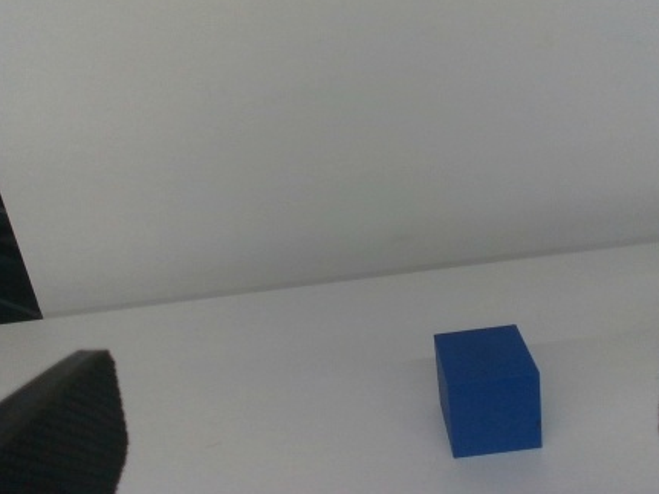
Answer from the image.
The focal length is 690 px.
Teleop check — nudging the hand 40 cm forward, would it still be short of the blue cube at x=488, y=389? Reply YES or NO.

NO

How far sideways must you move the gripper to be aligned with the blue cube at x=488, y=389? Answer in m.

right: 0.062 m

